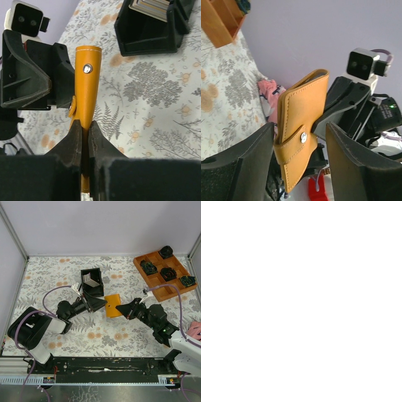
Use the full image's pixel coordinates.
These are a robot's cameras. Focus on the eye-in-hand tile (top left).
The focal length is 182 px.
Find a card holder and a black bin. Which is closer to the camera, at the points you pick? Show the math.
Card holder: pixel (87, 83), depth ~ 12.3 cm
Black bin: pixel (149, 31), depth ~ 40.0 cm
Comparison: 12.3 < 40.0
Answer: card holder
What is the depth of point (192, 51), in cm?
31.2
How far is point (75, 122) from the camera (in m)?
0.13
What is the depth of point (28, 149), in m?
0.58
